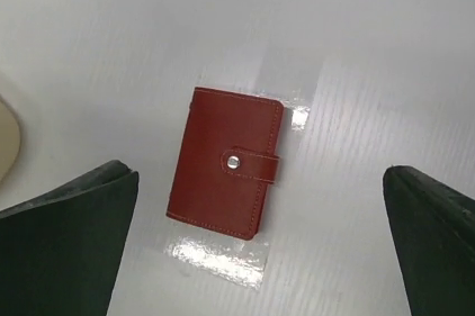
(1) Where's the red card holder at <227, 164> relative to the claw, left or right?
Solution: left
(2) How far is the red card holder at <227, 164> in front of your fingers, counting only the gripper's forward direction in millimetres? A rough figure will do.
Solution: 102 millimetres
